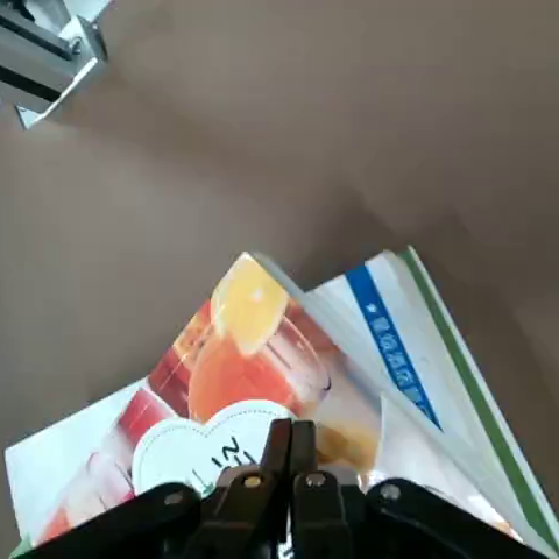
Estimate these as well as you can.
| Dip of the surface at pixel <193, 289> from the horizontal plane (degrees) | 0° |
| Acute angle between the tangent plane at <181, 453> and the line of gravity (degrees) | 84° |
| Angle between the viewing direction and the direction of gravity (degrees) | 29° |
